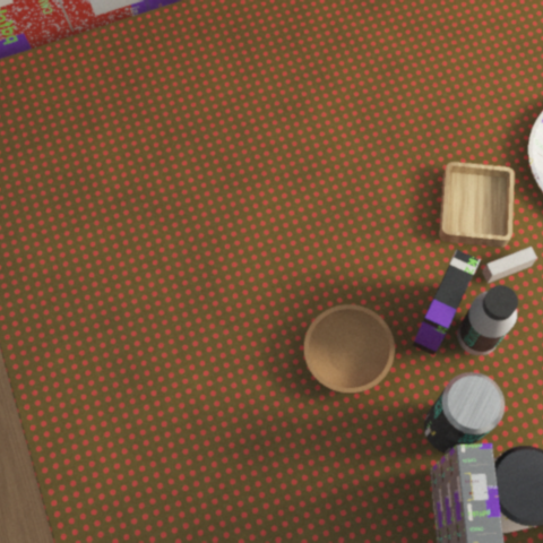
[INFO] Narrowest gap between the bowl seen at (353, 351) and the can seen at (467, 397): 2 inches
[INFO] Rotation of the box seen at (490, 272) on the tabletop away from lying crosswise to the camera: 21°
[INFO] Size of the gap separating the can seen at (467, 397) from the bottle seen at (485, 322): 2 inches
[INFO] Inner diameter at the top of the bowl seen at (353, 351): 3 inches
